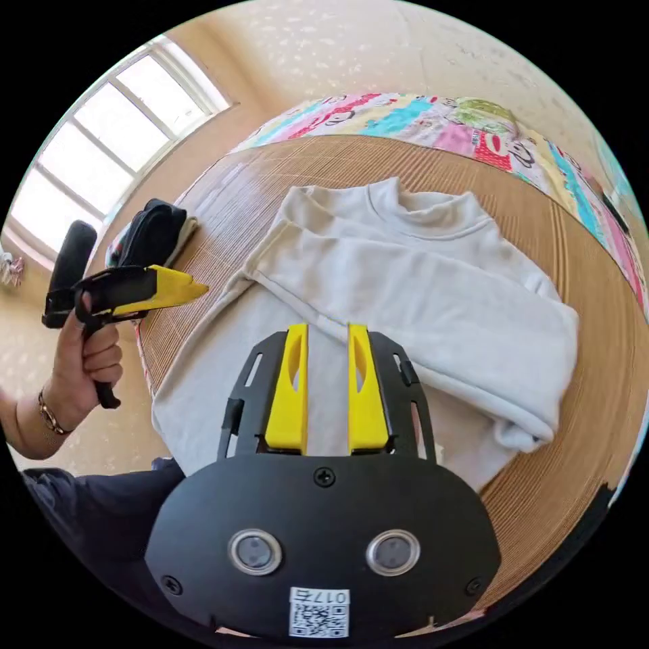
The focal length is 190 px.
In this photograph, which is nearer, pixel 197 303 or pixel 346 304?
pixel 346 304

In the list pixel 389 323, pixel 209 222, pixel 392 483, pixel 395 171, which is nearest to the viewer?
pixel 392 483

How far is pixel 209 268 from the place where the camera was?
1.302 ft

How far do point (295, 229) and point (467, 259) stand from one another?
267 mm

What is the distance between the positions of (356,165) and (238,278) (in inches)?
14.62

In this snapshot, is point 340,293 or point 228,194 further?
point 228,194

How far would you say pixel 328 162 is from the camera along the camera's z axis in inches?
14.62

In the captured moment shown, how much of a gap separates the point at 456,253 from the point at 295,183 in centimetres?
40.6

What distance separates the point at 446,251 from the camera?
0.207m

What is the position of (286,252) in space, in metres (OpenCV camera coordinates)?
(-0.063, -0.132, 0.291)

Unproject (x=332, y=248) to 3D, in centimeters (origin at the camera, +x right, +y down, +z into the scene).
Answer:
(1.1, -12.4, 26.1)

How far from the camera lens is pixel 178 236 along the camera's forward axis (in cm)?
46.7

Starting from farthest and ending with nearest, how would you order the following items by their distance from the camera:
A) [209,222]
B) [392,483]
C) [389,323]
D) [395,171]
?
1. [209,222]
2. [395,171]
3. [389,323]
4. [392,483]

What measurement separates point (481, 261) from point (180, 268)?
0.721m

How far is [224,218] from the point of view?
45.0cm

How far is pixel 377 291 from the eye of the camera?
224 mm

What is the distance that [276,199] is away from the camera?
1.266ft

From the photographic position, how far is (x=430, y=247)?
21.7 cm

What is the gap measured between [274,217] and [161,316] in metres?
0.432

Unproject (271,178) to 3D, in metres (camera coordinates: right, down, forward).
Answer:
(-0.158, -0.453, 0.432)

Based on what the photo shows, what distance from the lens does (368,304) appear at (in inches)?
8.85

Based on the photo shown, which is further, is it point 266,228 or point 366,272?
point 266,228

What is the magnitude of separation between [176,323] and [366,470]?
0.523m
